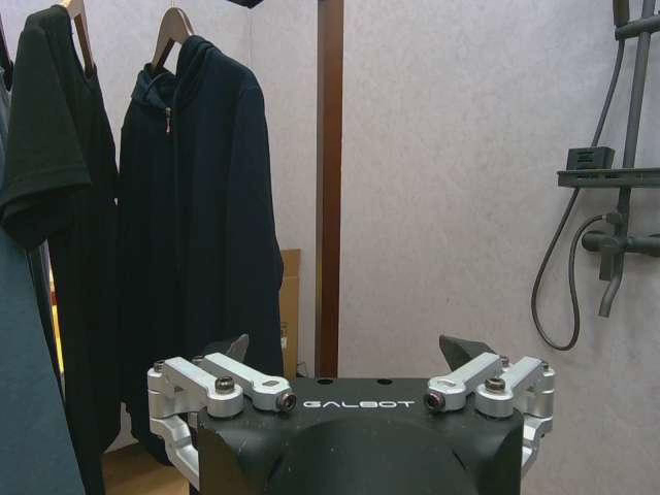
real distance pixel (422, 119) to pixel (505, 281): 0.68m
pixel (422, 119) camera distance: 1.55m
pixel (300, 63) z-depth: 2.11m
pixel (505, 281) depth from viewpoint: 1.35m
distance camera to pixel (468, 60): 1.39m
pixel (467, 292) range from camera: 1.45m
